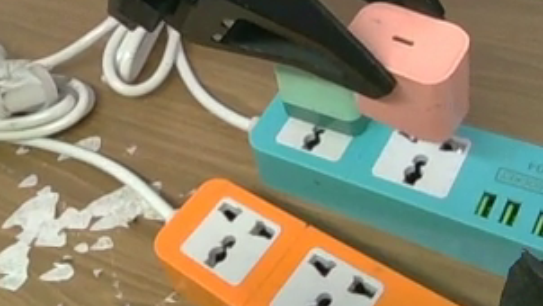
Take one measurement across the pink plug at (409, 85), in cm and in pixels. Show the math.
True size ≈ 4.8 cm
Edges: (409, 9), (409, 134)
Apparent size = 134 - 9 = 125 px
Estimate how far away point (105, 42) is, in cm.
47.6
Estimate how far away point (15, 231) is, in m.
0.385
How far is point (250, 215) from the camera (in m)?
0.312
